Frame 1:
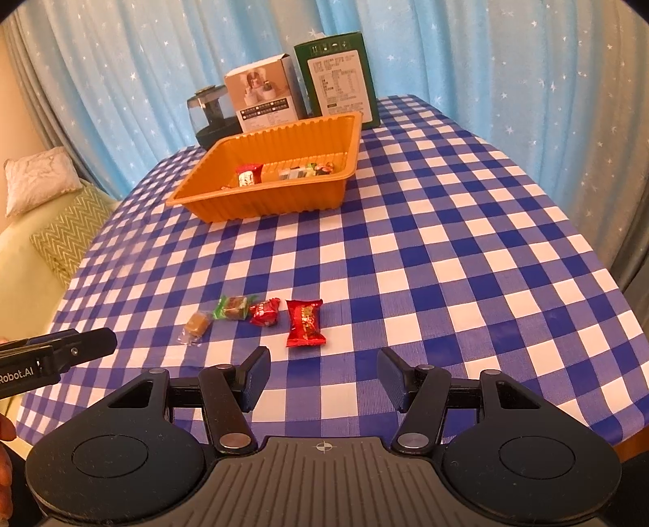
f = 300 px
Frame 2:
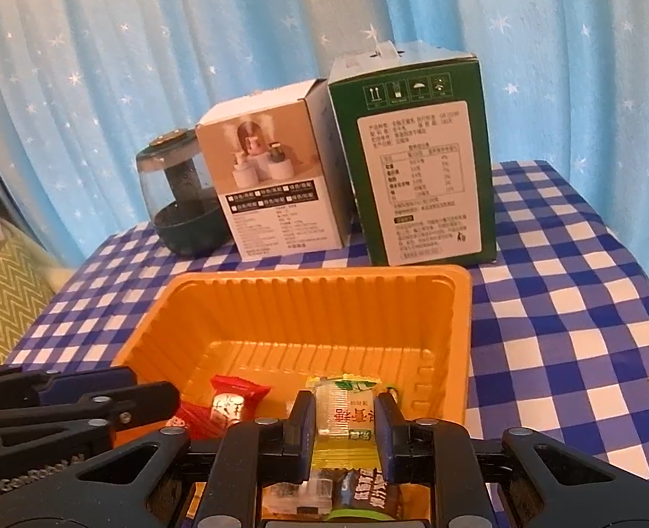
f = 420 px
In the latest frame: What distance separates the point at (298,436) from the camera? 0.094 m
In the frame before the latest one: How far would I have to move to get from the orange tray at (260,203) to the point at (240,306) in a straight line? 0.160 m
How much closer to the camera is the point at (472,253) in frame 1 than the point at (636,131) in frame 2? 0.247 m
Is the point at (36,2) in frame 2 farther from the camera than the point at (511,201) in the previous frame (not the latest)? Yes
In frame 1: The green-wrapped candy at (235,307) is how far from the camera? 0.285 m
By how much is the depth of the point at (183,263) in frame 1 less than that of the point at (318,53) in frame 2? 0.202 m
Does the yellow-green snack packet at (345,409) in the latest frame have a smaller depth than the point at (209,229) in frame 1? Yes
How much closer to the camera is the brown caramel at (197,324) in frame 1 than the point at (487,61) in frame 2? 0.258 m
